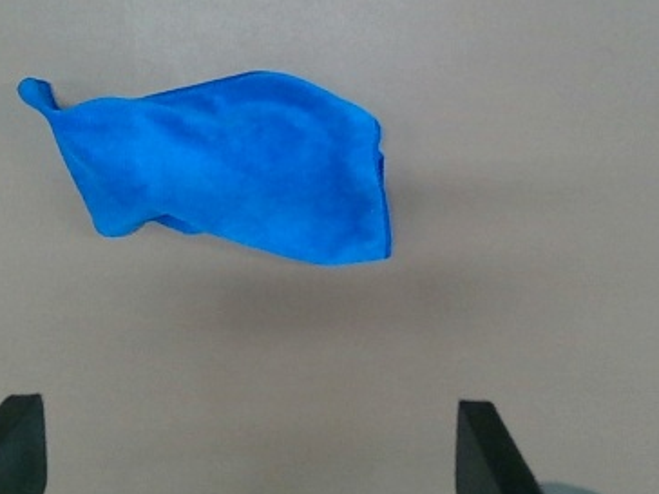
Still short of the blue towel @ (259, 160) after the jaws advance 21 centimeters straight ahead?
A: Yes
B: No
Answer: A
gripper cam: up or down to line up with the blue towel @ (259, 160)?
A: up
B: down
Answer: A
